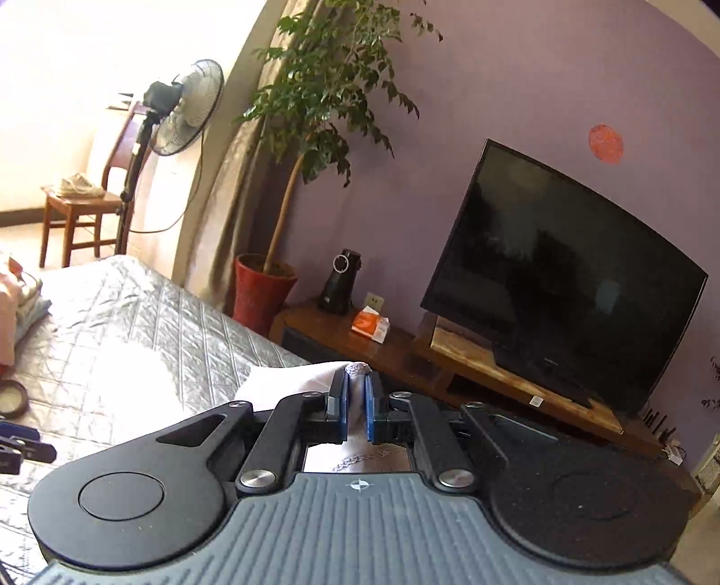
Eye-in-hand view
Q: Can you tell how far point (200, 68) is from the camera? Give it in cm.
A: In this image, the depth of point (200, 68) is roughly 93.5 cm.
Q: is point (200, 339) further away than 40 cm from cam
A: yep
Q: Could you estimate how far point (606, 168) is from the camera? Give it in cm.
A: Seen from the camera, point (606, 168) lies at a depth of 105.8 cm.
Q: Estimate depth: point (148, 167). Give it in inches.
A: Point (148, 167) lies at roughly 46.2 in from the camera.
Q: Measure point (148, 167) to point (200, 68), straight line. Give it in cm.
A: As the crow flies, point (148, 167) to point (200, 68) is 51.1 cm.
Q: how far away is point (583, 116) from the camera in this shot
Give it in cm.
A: The z-distance from the camera to point (583, 116) is 103.6 cm.
